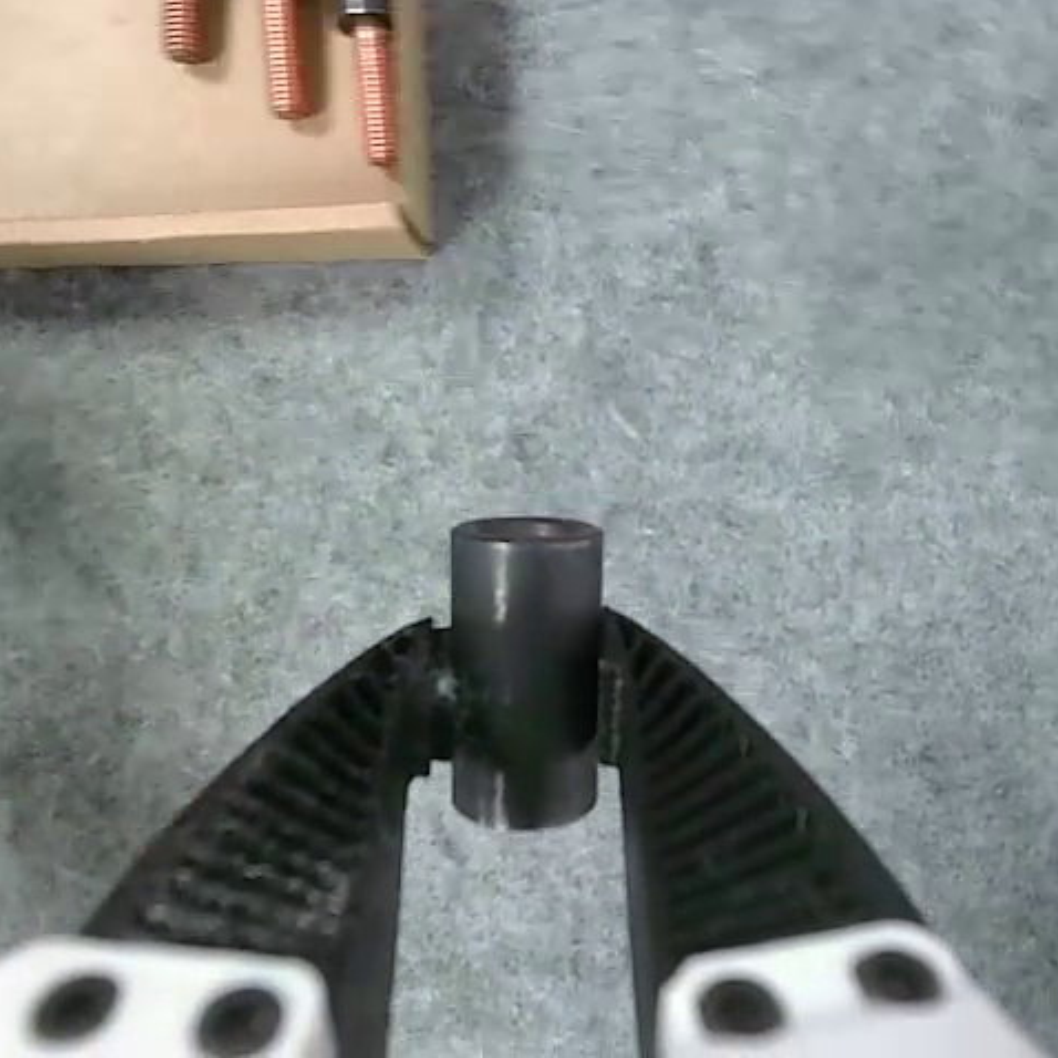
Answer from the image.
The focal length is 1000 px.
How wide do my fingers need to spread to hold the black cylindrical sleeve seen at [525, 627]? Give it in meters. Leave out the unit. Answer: 0.019
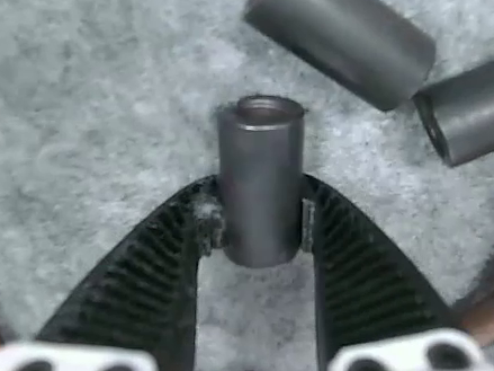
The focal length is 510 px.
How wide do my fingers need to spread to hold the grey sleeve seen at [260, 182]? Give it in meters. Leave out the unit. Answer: 0.019
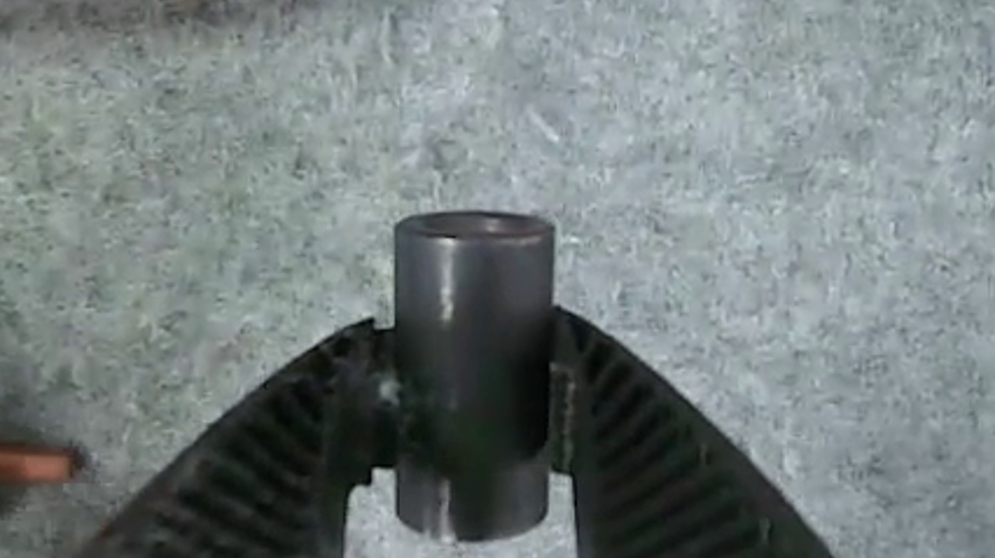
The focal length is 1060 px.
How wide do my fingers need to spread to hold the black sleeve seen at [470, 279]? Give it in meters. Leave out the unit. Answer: 0.018
